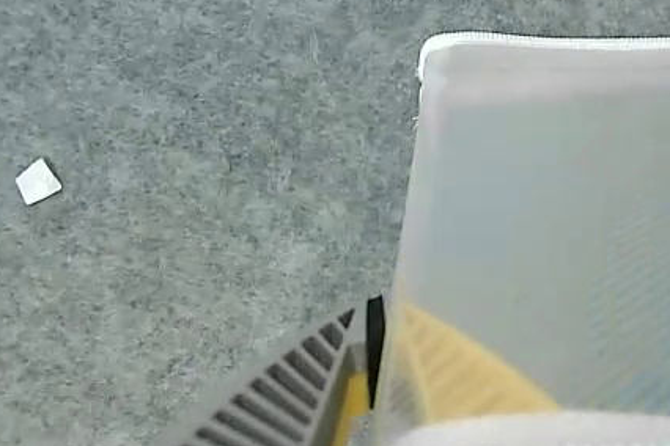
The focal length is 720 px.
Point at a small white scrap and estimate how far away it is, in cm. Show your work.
Pixel: (38, 182)
Edge pixels: (19, 190), (54, 173)
Apparent size = sqrt((54 - 19)^2 + (190 - 173)^2) = 39 px
Actual size ≈ 1.4 cm
Distance = focal length * actual size / apparent size = 720 * 1.4 / 39 = 25.8 cm
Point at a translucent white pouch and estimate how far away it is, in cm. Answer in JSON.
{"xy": [636, 233], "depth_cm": 19.4}
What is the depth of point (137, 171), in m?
0.256
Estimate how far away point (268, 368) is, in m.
0.088
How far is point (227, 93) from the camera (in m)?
0.255
